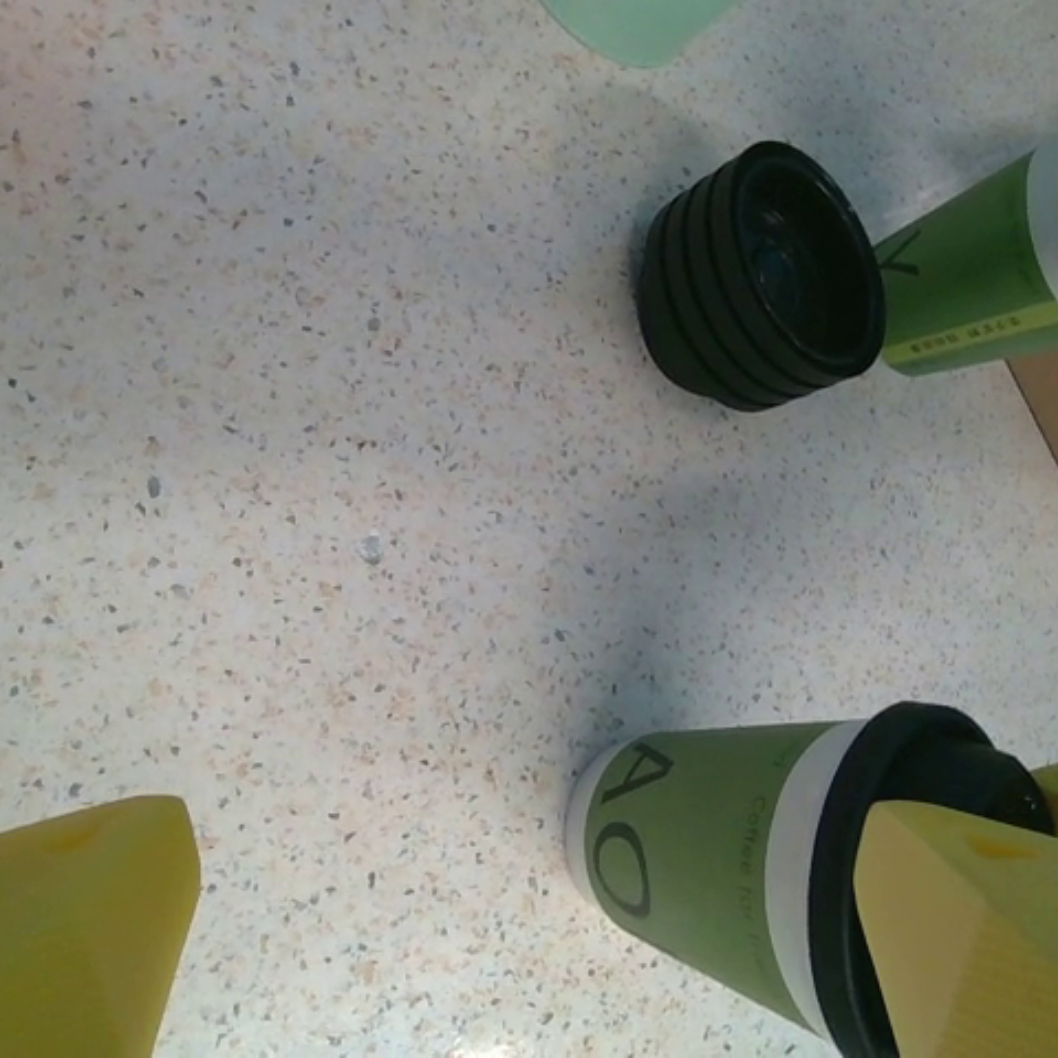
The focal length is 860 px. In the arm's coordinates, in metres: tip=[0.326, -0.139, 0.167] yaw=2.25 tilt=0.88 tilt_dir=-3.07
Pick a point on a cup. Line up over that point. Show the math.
Cup: at (735, 871)
Where the gripper would land: (184, 763)
Gap right in the image ≈ 0.111 m
Gap up in the image ≈ -0.024 m
Image right, in the arm's axes = (cos(yaw), sin(yaw)) = (cos(2.25), sin(2.25)) = (-0.628, 0.778)
Image up, in the arm's axes = (-sin(yaw), cos(yaw)) = (-0.778, -0.628)
Move = gap right * image right + gap up * image up = 0.111 * (-0.628, 0.778) + (-0.024) * (-0.778, -0.628) = (-0.051, 0.101) m
Goal = tip + move = (0.326, -0.139) + (-0.051, 0.101) = (0.275, -0.038) m
Distance to move = sqrt((-0.051)^2 + 0.101^2) = 0.113 m
Lined up before the move (within 0.02 m)? 0.113 >= 0.02, so no
